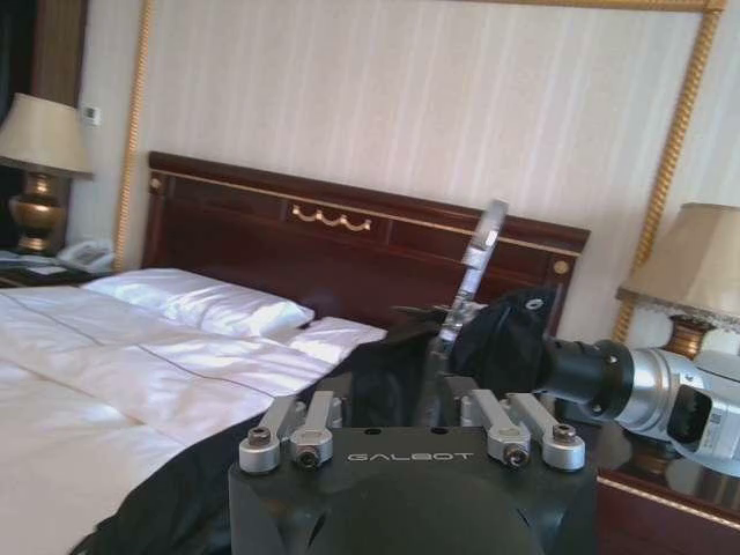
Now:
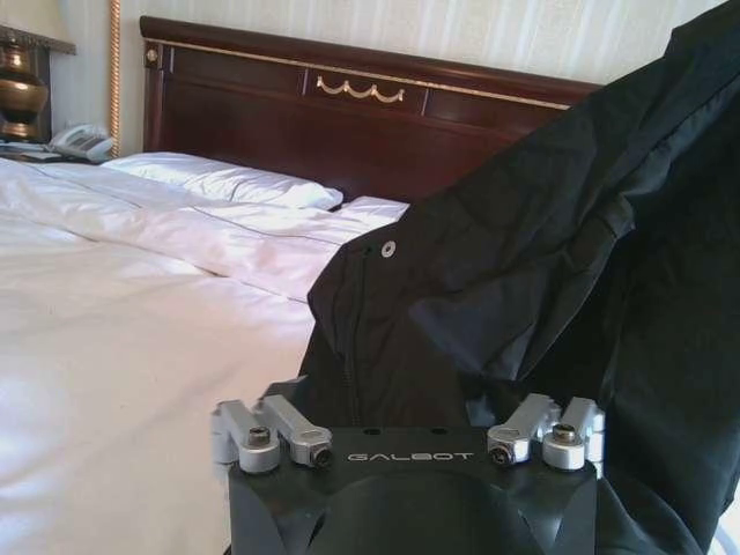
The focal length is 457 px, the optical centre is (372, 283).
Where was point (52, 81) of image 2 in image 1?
[71, 202]
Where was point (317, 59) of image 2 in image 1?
[295, 191]
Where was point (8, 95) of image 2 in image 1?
[30, 216]
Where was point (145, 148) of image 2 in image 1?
[142, 263]
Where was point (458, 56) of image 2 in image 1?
[419, 192]
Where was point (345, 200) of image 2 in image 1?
[315, 318]
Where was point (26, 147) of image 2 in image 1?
[36, 260]
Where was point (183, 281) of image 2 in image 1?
[93, 434]
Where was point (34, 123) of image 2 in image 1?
[49, 238]
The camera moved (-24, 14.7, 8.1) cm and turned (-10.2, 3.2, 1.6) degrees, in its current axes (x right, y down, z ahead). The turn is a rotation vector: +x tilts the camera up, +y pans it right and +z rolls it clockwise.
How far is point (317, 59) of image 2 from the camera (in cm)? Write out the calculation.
Match in image 1: (295, 191)
Lens distortion: small
Corrected for the turn = (295, 191) rotated by (10.2, -3.2, -1.6) degrees = (260, 103)
Shift in x = 260 - 317 = -57 px
Pixels from centre = 260 - 372 = -112 px
Depth = (focal length * move right - pixels from centre * move ahead) / shift = (457 * (-24) - (-112) * 8.1) / (-57) = (-10968 - (-907.2)) / (-57) = -10060.8 / (-57) = 176.5 cm
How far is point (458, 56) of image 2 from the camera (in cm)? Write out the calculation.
Match in image 1: (419, 192)
Lens distortion: small
Corrected for the turn = (419, 192) rotated by (10.2, -3.2, -1.6) degrees = (391, 103)
Shift in x = 391 - 458 = -67 px
Pixels from centre = 391 - 372 = 19 px
Depth = (focal length * move right - pixels from centre * move ahead) / shift = (457 * (-24) - 19 * 8.1) / (-67) = (-10968 - 153.9) / (-67) = -11121.9 / (-67) = 166.0 cm
